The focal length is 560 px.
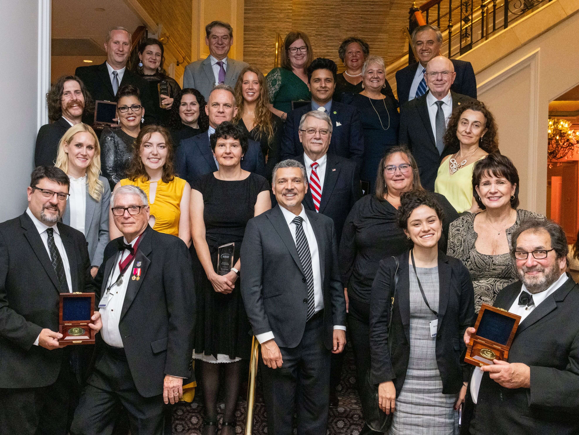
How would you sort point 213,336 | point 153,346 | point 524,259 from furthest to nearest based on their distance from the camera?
1. point 213,336
2. point 153,346
3. point 524,259

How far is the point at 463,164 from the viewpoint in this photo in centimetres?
373

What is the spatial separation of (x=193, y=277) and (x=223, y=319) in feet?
1.63

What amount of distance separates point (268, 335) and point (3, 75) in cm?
223

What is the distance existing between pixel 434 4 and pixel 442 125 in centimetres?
355

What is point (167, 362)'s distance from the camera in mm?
2920

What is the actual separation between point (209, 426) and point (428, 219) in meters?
1.80

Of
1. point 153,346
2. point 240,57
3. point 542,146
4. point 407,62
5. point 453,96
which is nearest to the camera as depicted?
point 153,346

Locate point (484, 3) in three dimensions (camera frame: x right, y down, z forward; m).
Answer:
(2.35, -2.58, 6.77)

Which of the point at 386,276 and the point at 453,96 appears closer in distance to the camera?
the point at 386,276

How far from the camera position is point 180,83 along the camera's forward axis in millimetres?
9380

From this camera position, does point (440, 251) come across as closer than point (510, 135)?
Yes

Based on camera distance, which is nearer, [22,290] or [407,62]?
[22,290]

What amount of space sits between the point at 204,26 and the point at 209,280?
6.27 metres

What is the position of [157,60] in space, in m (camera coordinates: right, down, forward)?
(-1.18, -1.40, 5.00)

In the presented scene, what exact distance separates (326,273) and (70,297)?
1.35 m

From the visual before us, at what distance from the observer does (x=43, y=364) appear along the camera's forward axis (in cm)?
288

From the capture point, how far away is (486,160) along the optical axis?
313 centimetres

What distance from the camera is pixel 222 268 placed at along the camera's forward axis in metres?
3.38

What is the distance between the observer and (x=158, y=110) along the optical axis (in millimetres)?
4780

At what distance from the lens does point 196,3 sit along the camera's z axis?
29.6 ft

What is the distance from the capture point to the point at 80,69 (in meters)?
4.77

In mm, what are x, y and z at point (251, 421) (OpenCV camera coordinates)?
(-212, 1131, 3114)
